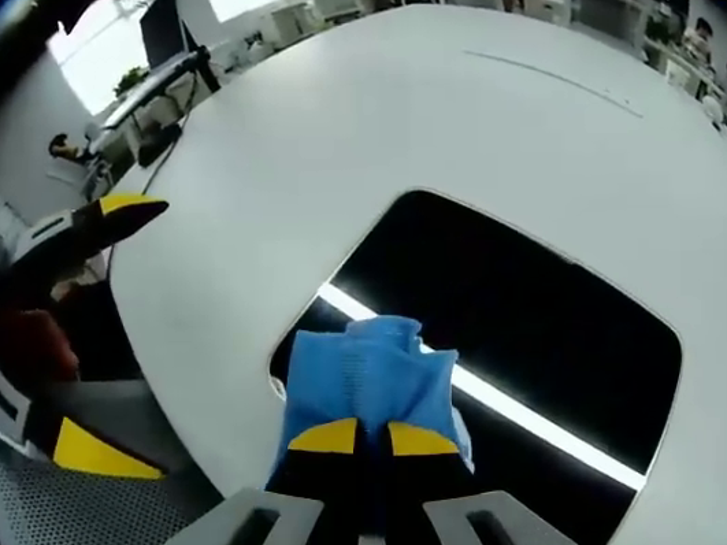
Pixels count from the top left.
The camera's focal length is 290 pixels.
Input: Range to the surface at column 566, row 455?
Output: The scene depth at the surface at column 566, row 455 is 3.7 inches.
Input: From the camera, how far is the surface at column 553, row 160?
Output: In camera coordinates, the surface at column 553, row 160 has a depth of 7.6 inches.
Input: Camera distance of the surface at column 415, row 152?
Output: The scene depth at the surface at column 415, row 152 is 8.7 inches.
